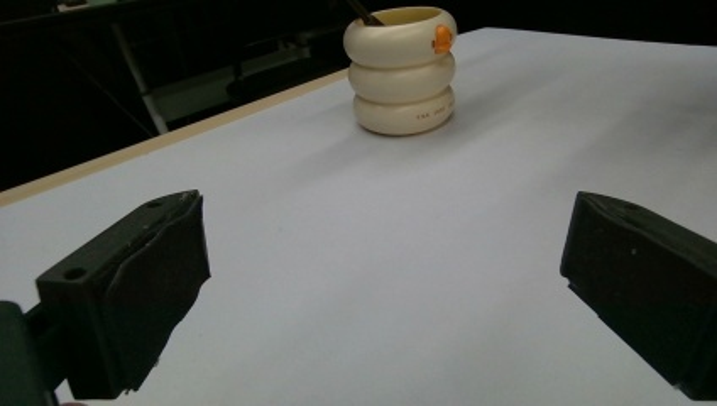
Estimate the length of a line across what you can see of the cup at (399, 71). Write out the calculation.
Actual size ≈ 9.6 cm
Edges: (349, 71), (454, 71)
Size in the image = 454 - 349 = 105 px
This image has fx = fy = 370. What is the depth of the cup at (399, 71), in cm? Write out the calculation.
Depth = focal length × actual size / size in the image = 370 × 9.6 / 105 = 33.8 cm
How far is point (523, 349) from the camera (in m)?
0.174
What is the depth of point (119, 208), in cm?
31.6
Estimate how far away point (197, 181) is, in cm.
33.9
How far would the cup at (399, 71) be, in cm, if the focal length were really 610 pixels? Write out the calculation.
Depth = focal length × actual size / size in the image = 610 × 9.6 / 105 = 55.8 cm
